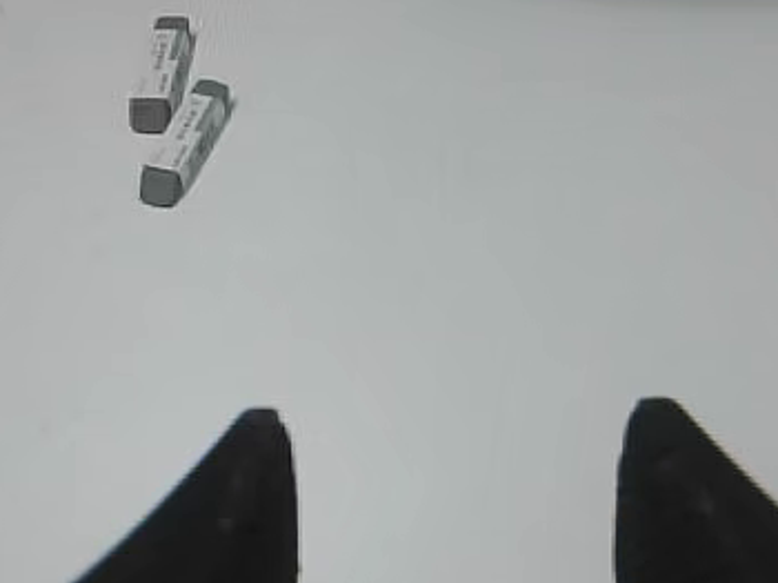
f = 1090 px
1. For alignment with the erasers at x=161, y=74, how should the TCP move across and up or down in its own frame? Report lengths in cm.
Go 11.7 cm left and 4.2 cm down.
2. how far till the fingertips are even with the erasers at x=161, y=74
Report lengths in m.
Approx. 0.347 m.
